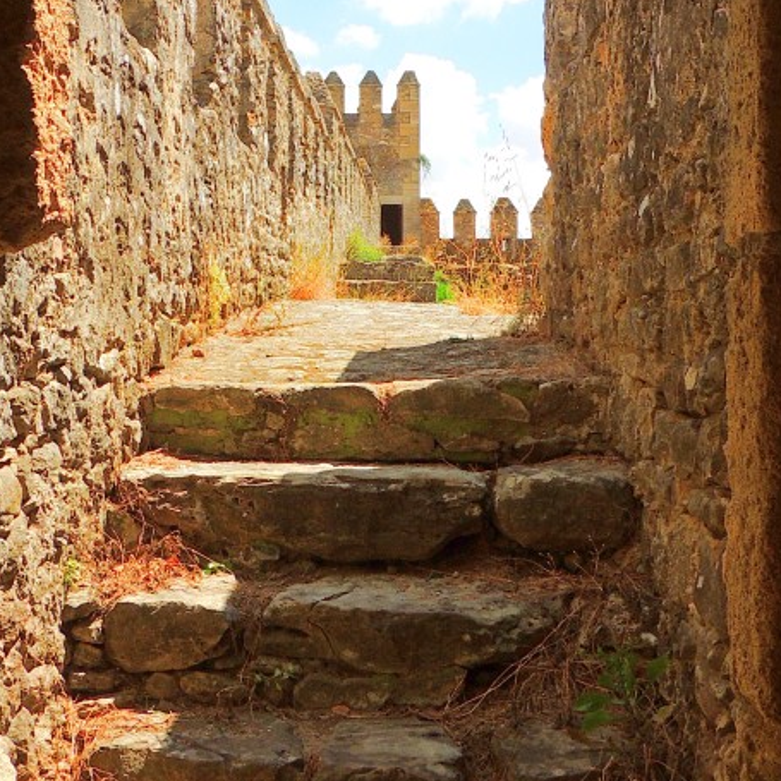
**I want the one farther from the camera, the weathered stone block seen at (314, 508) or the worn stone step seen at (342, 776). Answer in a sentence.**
Ranking the weathered stone block seen at (314, 508) and the worn stone step seen at (342, 776) by depth, the farther comes out as the weathered stone block.

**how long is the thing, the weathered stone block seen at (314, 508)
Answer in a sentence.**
The length of the weathered stone block seen at (314, 508) is about 2.6 ft.

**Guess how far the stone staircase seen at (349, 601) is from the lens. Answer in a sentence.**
The depth of the stone staircase seen at (349, 601) is 9.7 ft.

